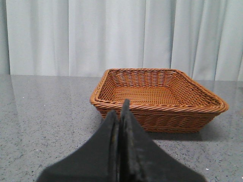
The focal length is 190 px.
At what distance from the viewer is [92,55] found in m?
0.783

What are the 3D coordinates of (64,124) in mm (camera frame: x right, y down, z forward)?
(-115, 86, 378)

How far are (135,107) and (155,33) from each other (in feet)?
1.702

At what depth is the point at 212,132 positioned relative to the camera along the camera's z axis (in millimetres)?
362

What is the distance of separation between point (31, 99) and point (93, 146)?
0.507 metres

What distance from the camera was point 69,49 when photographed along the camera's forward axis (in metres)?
0.777

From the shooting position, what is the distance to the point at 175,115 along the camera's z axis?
316 millimetres

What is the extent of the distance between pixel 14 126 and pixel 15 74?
528 mm

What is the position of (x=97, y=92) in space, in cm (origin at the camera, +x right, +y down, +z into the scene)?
(-5.0, 2.0, 37.5)

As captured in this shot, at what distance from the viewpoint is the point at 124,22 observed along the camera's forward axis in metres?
0.741

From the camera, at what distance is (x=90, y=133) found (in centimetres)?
35.0

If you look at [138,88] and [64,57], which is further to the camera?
[64,57]

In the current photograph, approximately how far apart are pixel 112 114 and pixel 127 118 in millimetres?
12

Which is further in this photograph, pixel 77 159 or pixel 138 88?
pixel 138 88

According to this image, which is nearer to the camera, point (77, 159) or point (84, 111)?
point (77, 159)

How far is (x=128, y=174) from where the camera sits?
69 millimetres

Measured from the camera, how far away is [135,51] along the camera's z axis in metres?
0.770
